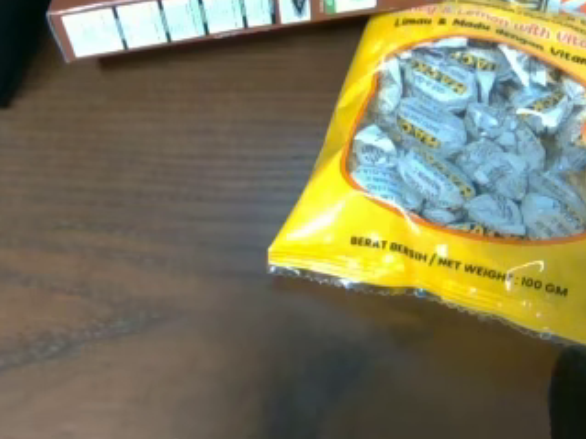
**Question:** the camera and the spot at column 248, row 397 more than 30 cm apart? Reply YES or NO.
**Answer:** NO

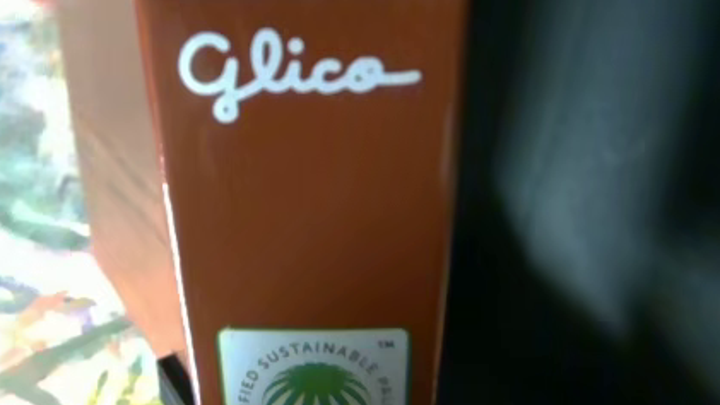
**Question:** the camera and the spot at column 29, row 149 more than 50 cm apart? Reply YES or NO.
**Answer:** YES

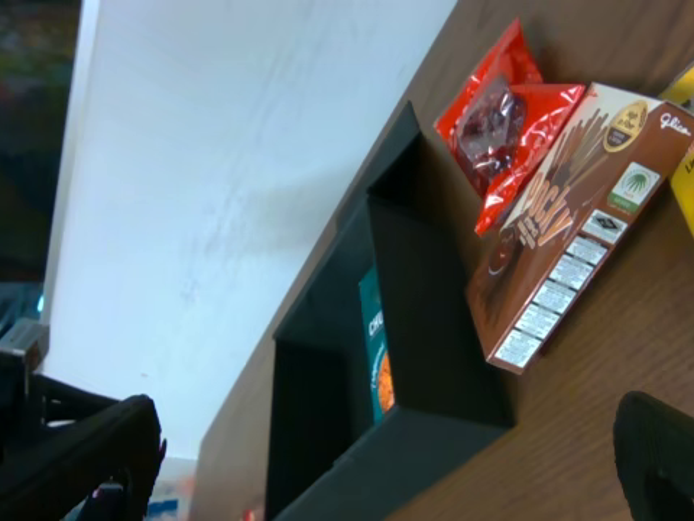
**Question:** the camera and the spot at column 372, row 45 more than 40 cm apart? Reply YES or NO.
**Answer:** YES

